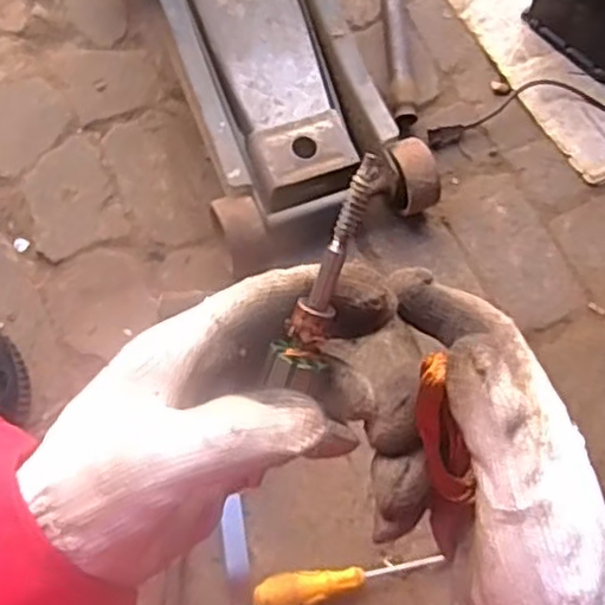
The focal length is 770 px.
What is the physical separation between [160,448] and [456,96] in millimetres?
844

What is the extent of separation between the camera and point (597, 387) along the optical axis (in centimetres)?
89.6

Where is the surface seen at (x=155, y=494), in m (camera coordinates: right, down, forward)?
(-0.046, 0.059, 0.253)

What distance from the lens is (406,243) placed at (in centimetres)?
93.5

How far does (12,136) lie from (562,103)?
2.337ft

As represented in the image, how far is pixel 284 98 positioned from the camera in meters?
0.895

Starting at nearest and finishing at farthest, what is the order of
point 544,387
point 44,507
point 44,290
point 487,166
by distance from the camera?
point 44,507 → point 544,387 → point 44,290 → point 487,166

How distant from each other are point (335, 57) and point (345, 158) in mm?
132

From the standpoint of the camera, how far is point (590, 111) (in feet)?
3.278

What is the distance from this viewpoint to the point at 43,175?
36.17 inches

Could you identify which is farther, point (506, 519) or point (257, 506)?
point (257, 506)

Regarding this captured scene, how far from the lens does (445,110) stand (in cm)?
98.6

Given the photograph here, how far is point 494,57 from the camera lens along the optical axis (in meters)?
1.019

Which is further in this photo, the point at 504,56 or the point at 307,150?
the point at 504,56

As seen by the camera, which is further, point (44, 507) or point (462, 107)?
point (462, 107)

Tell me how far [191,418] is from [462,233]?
729 millimetres

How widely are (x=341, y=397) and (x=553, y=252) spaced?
711mm

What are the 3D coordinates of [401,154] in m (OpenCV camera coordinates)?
(0.114, -0.170, 0.862)

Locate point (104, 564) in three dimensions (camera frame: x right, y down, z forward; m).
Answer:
(-0.063, 0.083, 0.263)

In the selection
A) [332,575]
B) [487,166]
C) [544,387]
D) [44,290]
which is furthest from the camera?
[487,166]

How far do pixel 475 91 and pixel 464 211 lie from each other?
17.9 cm

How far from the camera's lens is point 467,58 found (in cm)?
101.7

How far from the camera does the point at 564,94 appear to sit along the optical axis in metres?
1.004
